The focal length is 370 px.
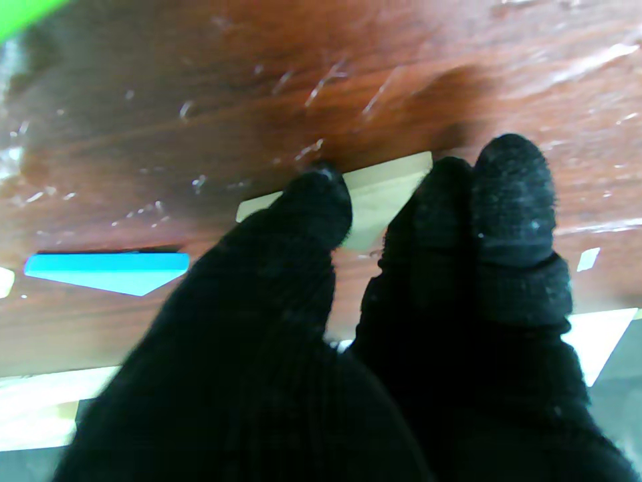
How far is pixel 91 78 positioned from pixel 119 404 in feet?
0.221

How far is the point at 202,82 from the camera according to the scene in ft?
0.274

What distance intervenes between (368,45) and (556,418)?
89mm

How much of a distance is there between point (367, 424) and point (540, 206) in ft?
0.209

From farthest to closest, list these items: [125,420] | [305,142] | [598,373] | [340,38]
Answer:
[598,373], [305,142], [340,38], [125,420]

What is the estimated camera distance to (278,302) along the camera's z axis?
2.76 inches

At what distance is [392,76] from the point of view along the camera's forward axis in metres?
0.083

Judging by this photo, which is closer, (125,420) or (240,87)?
(125,420)

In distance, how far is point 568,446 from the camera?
0.070 meters

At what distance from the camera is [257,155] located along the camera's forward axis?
10.7cm

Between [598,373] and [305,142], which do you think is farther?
[598,373]

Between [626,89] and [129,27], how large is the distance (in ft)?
0.386

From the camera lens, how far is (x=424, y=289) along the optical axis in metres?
0.100

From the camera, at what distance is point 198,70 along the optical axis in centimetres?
8.1

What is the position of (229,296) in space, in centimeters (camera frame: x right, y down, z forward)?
(-1.7, 1.0, 6.9)

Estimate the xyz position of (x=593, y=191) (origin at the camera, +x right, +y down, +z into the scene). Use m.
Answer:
(0.106, -0.019, 0.134)

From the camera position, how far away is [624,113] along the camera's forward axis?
9.6 cm

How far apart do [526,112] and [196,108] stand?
0.283 ft

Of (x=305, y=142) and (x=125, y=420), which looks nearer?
(x=125, y=420)

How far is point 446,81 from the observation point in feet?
0.279

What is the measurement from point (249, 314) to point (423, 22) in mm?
66

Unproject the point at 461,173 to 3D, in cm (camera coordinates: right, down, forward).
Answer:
(3.9, -1.9, 9.9)

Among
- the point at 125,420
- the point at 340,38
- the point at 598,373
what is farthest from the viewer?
the point at 598,373
